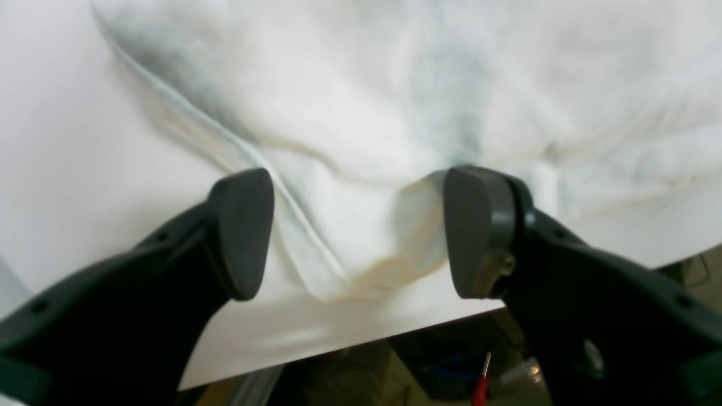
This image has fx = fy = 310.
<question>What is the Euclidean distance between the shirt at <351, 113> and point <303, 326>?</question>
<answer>About 5.7 inches</answer>
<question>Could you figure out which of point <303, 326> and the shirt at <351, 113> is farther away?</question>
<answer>Point <303, 326></answer>
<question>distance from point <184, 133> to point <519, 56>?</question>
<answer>About 5.9 inches</answer>
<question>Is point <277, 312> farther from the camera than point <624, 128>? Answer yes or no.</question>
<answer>Yes</answer>
